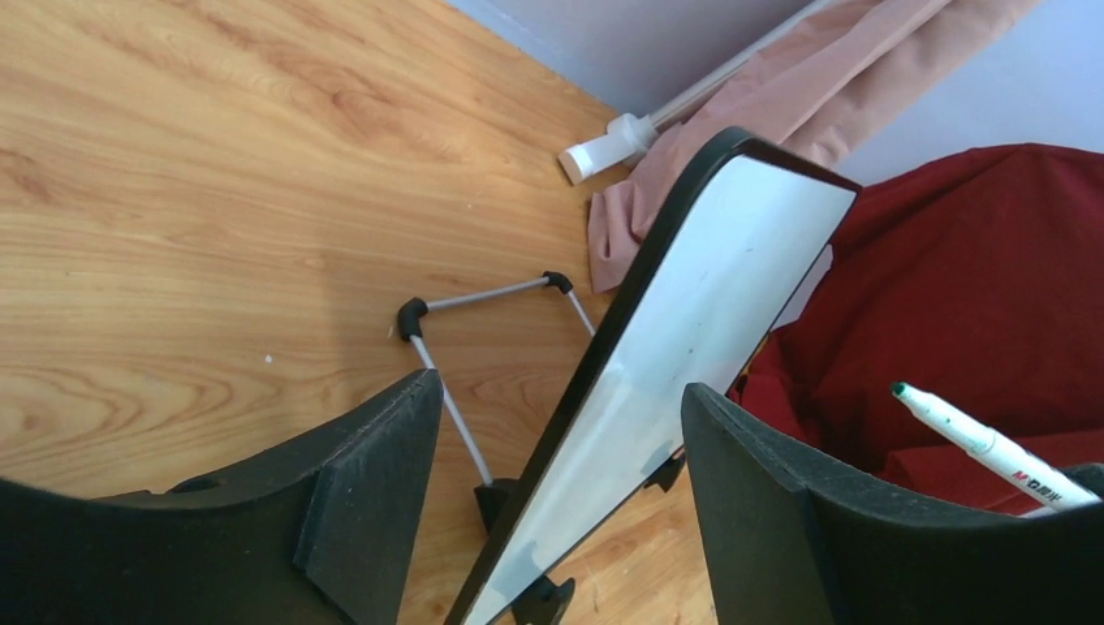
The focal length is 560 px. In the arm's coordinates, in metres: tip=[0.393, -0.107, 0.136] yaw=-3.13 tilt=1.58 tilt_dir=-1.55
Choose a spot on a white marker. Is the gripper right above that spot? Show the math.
White marker: pixel (1029, 474)
Where the gripper would land: (559, 388)
Error right in the picture ≈ 0.109 m
Error up in the picture ≈ -0.012 m
Picture right, in the arm's axes = (cos(yaw), sin(yaw)) = (cos(-3.13), sin(-3.13)) = (-1.000, -0.012)
Picture up, in the arm's axes = (-sin(yaw), cos(yaw)) = (0.012, -1.000)
Move = error right · picture right + error up · picture up = 0.109 · (-1.000, -0.012) + (-0.012) · (0.012, -1.000) = (-0.109, 0.011) m
Target = tip + move = (0.393, -0.107) + (-0.109, 0.011) = (0.284, -0.096) m
Length of the move = √((-0.109)² + 0.011²) = 0.110 m
Lined up (within 0.02 m)? 0.110 ≥ 0.02, so no
